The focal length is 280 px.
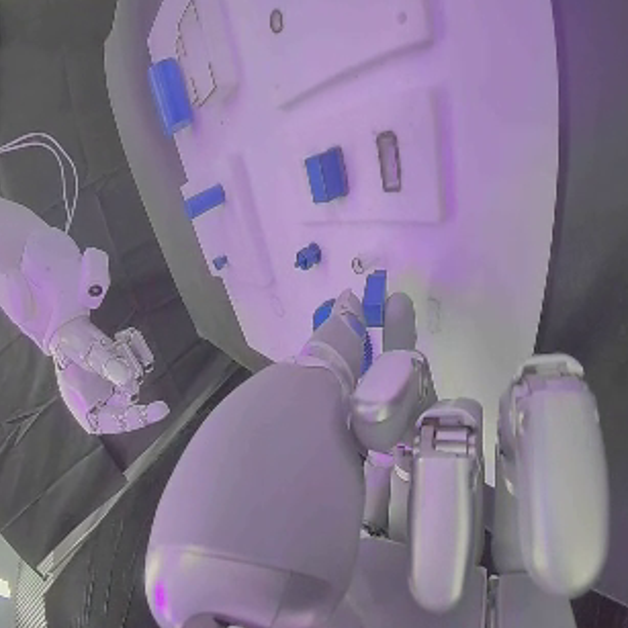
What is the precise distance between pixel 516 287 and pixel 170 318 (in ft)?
4.229

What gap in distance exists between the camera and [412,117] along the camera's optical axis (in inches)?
4.44

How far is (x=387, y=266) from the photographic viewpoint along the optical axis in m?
0.171

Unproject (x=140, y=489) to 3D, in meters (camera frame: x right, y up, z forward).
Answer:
(-0.731, -0.540, 0.930)

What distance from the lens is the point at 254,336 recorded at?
1.340 feet

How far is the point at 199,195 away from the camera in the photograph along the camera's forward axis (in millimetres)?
246

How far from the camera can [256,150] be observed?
21.6 centimetres

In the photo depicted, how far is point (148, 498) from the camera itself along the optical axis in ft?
2.899

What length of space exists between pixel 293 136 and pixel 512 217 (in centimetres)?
13.8

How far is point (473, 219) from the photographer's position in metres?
0.118

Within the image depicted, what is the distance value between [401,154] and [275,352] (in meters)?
0.285

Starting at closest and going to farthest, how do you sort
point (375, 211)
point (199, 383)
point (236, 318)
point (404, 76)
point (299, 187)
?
point (404, 76) → point (375, 211) → point (299, 187) → point (236, 318) → point (199, 383)

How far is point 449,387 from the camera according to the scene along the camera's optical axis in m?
0.171

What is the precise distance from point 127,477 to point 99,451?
170 millimetres

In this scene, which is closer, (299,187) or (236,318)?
(299,187)

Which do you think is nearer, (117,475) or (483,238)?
(483,238)

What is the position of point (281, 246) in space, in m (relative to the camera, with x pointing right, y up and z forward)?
(-0.030, 0.049, 0.253)

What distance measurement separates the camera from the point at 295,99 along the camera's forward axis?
158mm

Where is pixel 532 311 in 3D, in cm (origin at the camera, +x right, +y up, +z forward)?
(10.5, 0.5, 11.0)

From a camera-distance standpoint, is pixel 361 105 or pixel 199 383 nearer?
pixel 361 105

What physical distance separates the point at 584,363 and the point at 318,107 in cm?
18.5

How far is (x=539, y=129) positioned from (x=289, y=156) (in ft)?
0.499

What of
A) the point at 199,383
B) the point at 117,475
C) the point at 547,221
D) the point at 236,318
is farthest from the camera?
the point at 199,383
